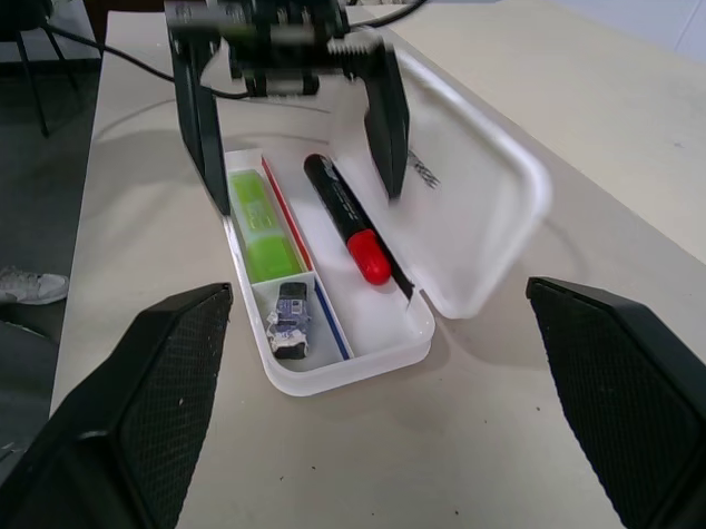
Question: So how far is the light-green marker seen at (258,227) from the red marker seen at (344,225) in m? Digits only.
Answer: 0.04

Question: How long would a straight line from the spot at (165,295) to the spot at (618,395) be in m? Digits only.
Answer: 0.17

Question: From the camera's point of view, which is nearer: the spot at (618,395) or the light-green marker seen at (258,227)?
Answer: spot at (618,395)

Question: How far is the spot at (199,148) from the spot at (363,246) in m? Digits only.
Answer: 0.08

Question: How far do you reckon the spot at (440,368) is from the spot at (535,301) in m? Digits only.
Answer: 0.08

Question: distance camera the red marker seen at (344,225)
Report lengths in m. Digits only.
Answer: 0.21

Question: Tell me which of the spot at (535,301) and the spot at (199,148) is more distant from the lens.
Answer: spot at (199,148)

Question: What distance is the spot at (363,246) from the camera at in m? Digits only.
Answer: 0.20

